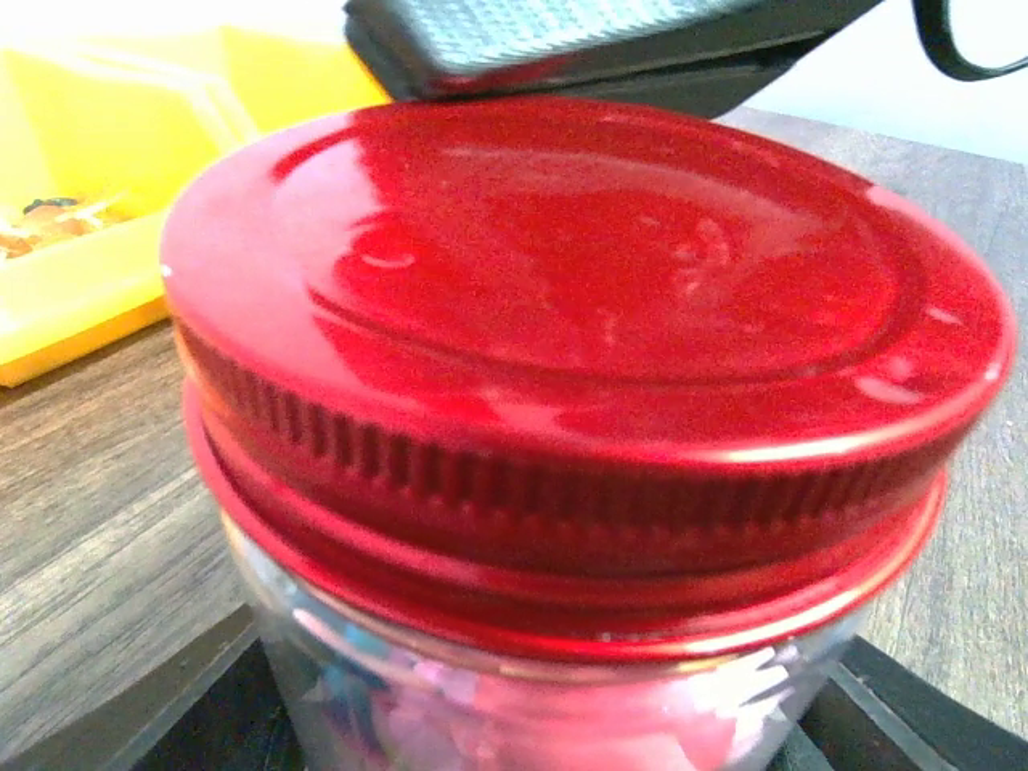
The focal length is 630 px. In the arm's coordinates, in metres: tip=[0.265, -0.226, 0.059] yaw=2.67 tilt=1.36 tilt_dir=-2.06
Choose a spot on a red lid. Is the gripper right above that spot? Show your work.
Red lid: at (562, 378)
Spot straight below the gripper: (524, 620)
Gap right in the picture: about -0.003 m
Gap up in the picture: about -0.019 m (measured in the arm's xy plane; from this camera angle, the point appears above the landing spot)
Picture right, in the arm's axes = (cos(yaw), sin(yaw)) = (cos(2.67), sin(2.67)) = (-0.891, 0.454)
Picture up, in the arm's axes = (-sin(yaw), cos(yaw)) = (-0.454, -0.891)
Move = gap right * picture right + gap up * picture up = -0.003 * (-0.891, 0.454) + (-0.019) * (-0.454, -0.891) = (0.011, 0.016) m
New position = tip + move = (0.265, -0.226) + (0.011, 0.016) = (0.276, -0.210) m
Length of the move = sqrt(0.011^2 + 0.016^2) = 0.019 m
Lined up (within 0.02 m)? 0.019 < 0.02, so yes
